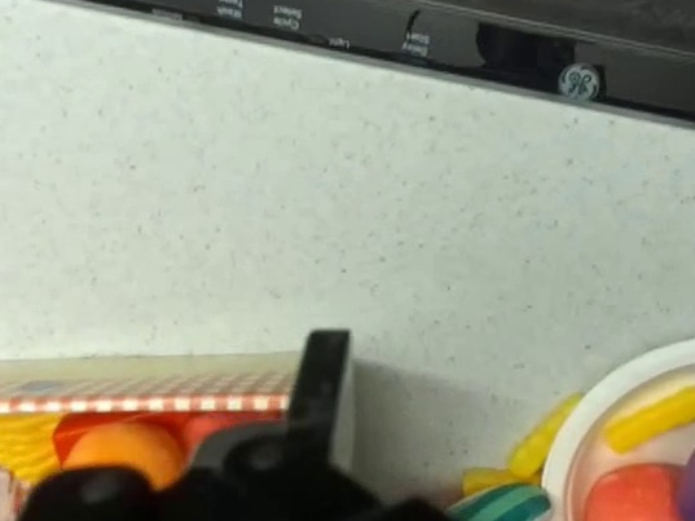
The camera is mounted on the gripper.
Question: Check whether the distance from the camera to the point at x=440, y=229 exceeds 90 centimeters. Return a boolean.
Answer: false

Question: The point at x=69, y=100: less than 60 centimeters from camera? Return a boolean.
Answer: true

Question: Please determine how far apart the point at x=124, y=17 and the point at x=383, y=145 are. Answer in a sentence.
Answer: They're about 13.3 centimeters apart.

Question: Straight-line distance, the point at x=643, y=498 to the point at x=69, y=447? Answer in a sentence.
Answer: That's roughly 26.4 centimeters.

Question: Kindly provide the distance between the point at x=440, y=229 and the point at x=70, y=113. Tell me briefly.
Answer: Close to 18.4 centimeters.

